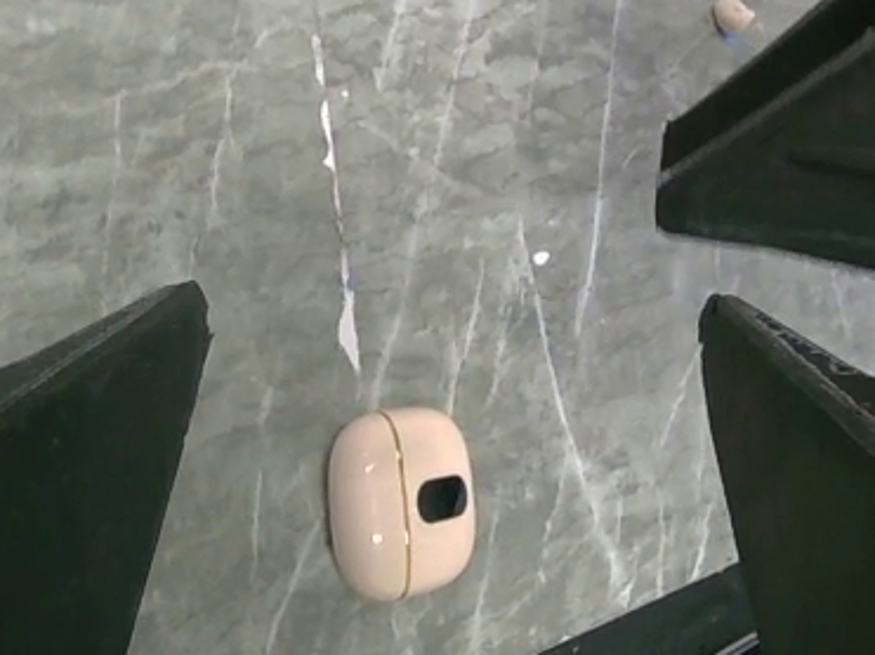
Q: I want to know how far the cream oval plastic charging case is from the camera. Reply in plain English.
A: Seen from the camera, the cream oval plastic charging case lies at a depth of 26.4 cm.
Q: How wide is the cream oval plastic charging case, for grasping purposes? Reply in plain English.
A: Edge to edge, the cream oval plastic charging case spans 4.3 cm.
